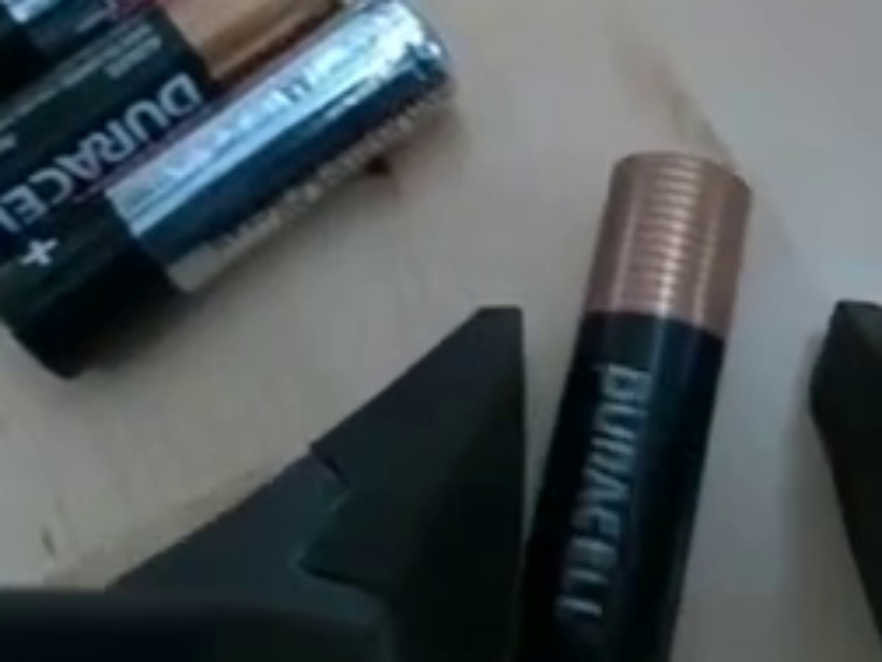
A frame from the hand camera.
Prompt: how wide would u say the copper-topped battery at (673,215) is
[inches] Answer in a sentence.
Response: A grasp on the copper-topped battery at (673,215) requires a jaw opening of about 0.5 inches.

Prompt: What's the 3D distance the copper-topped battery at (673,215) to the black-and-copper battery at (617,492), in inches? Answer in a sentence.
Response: From the copper-topped battery at (673,215) to the black-and-copper battery at (617,492) it is 1.0 inches.

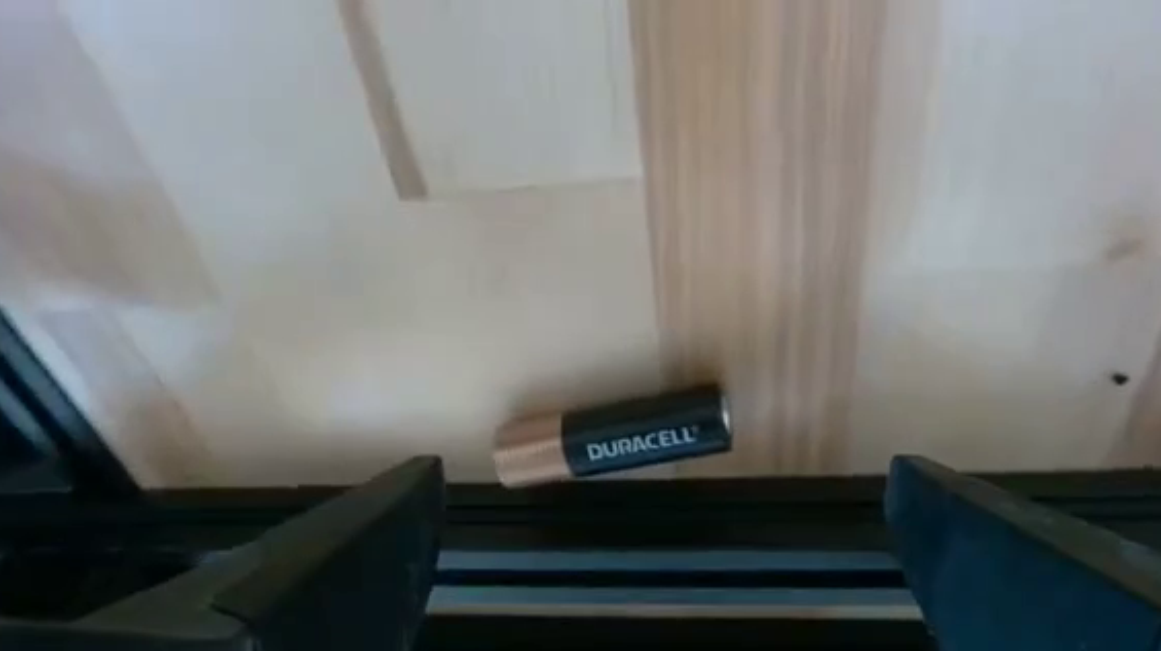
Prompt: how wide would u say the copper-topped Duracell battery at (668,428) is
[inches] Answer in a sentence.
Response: A grasp on the copper-topped Duracell battery at (668,428) requires a jaw opening of about 0.5 inches.

